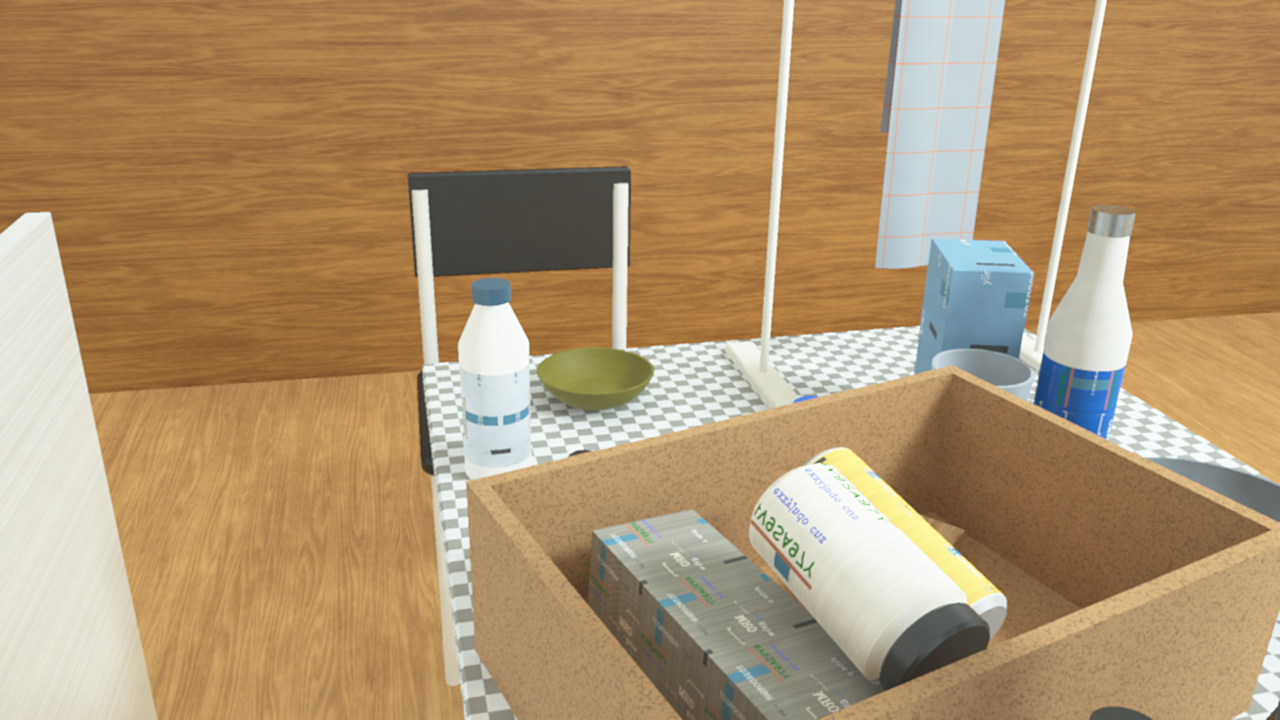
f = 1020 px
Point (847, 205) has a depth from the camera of 326.6cm.
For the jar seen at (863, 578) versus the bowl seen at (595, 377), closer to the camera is the jar.
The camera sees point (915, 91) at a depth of 92.8cm.
